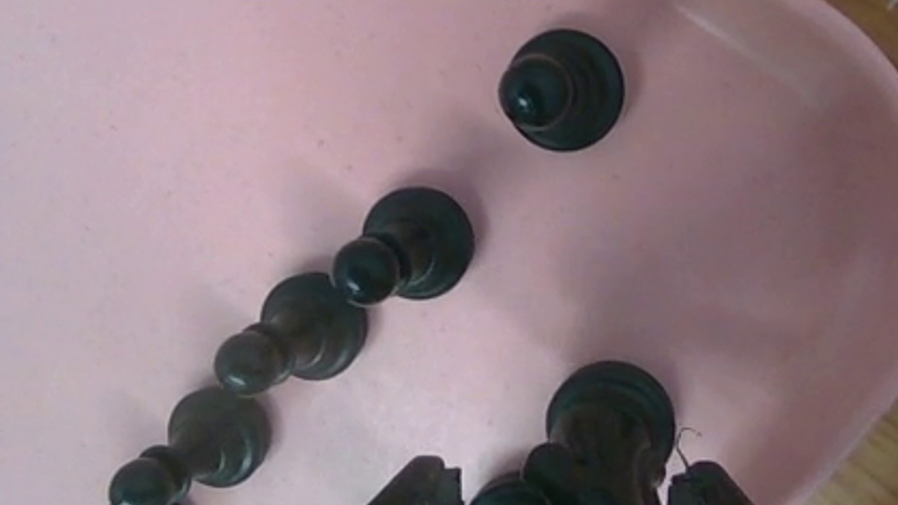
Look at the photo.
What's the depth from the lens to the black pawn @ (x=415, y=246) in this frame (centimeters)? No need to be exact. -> 11 centimetres
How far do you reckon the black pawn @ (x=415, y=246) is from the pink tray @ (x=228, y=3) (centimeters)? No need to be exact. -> 5 centimetres
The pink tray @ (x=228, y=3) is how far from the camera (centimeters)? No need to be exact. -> 12 centimetres
